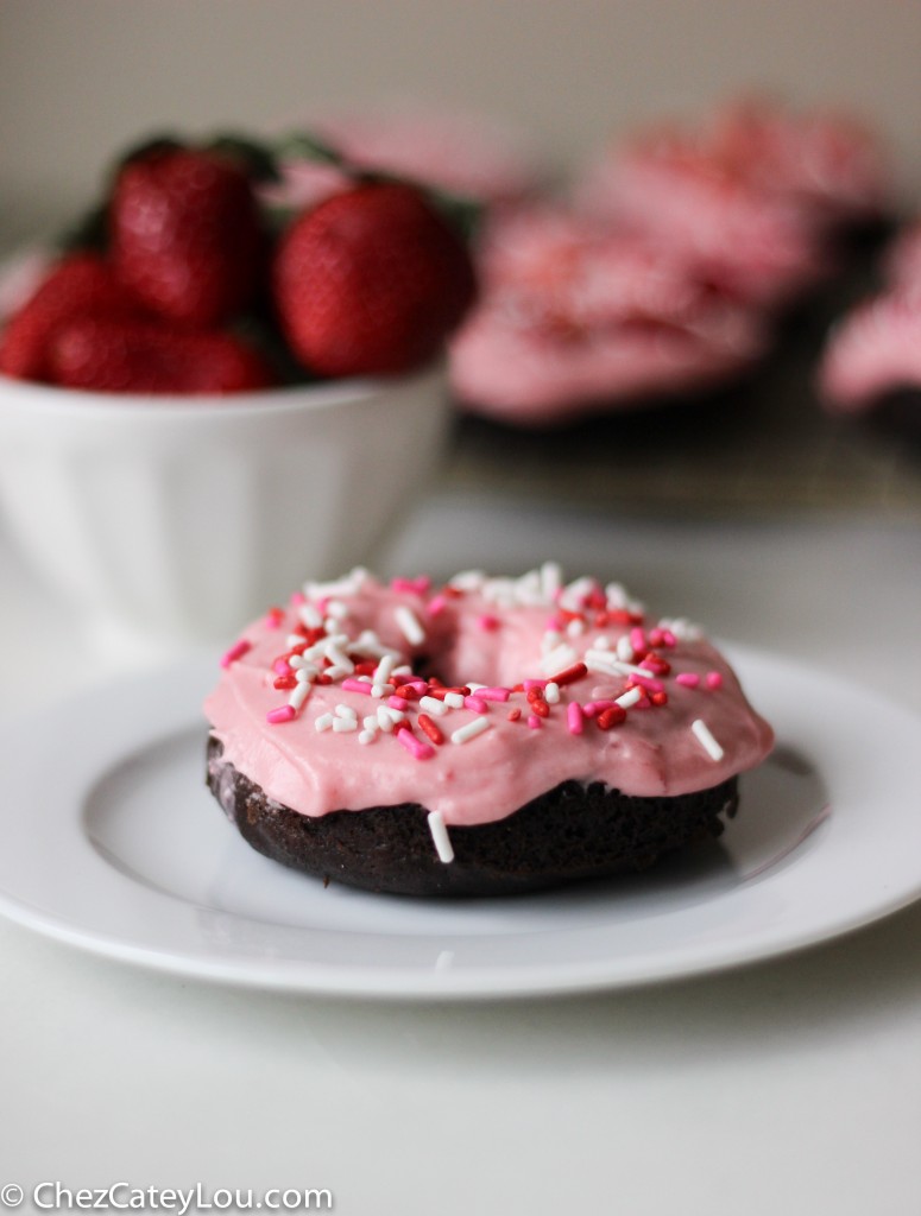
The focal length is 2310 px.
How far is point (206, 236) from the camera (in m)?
0.44
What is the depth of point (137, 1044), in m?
0.31
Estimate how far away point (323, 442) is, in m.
0.44
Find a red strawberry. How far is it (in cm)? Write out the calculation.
Position in the image: (153, 359)
Edge pixels: (51, 352), (267, 368)
Size in pixels = √((267 - 51)² + (368 - 352)²) = 217 px
Actual size ≈ 4.2 cm
Distance from the camera = focal length × actual size / size in pixels = 2310 × 4.2 / 217 = 44.7 cm
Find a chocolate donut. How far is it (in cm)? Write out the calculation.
Position in the image: (477, 733)
Edge pixels: (214, 733), (769, 733)
Size in pixels = 769 - 214 = 555 px
Actual size ≈ 7.9 cm
Distance from the camera = focal length × actual size / size in pixels = 2310 × 7.9 / 555 = 32.9 cm
